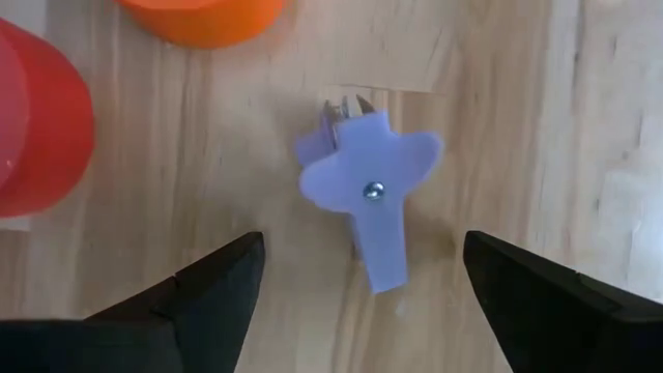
Cam-frame gripper up/down to face the purple staple remover near (367, 164) ... Up
range to the orange tape roll near (201, 24) ... 9 centimetres
the purple staple remover near (367, 164) depth value ... 7 centimetres
the orange tape roll near (201, 24) left or right of hand ... Left
